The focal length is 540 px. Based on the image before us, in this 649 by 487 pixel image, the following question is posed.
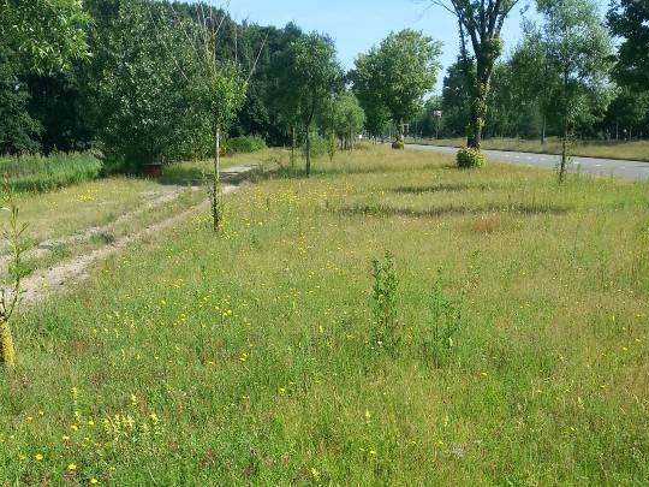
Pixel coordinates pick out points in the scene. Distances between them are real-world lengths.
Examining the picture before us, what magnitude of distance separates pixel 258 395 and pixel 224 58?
1090 centimetres

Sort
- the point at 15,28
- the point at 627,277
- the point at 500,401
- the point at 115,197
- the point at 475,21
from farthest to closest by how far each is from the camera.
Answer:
1. the point at 475,21
2. the point at 115,197
3. the point at 627,277
4. the point at 15,28
5. the point at 500,401

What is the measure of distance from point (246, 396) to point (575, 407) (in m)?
2.59

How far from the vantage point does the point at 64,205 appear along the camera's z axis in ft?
58.2

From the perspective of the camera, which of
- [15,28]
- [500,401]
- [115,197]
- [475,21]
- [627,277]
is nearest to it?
[500,401]

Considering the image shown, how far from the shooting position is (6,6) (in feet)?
17.8

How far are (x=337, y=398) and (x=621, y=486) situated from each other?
199cm

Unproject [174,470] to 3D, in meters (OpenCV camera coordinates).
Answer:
(-0.95, 1.44, 3.37)

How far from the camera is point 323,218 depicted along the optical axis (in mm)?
13723

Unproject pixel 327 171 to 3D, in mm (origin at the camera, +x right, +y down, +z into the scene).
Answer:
(155, -3866, 28810)

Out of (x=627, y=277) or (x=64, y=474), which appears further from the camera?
(x=627, y=277)

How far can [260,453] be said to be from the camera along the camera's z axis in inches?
141

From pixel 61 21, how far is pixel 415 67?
4891 cm

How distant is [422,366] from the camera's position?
5020 millimetres

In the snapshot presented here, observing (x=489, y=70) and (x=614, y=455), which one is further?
(x=489, y=70)

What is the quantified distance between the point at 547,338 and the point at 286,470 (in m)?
3.32

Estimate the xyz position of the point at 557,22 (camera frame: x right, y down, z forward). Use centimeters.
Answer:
(773, -735, 1806)

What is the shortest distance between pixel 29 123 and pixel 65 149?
18.6ft

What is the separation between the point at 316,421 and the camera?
4031 millimetres

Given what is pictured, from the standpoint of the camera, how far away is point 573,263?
849 cm

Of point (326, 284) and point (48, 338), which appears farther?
point (326, 284)

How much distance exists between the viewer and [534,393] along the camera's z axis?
14.4 feet

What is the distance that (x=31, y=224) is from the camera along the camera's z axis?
47.1 ft
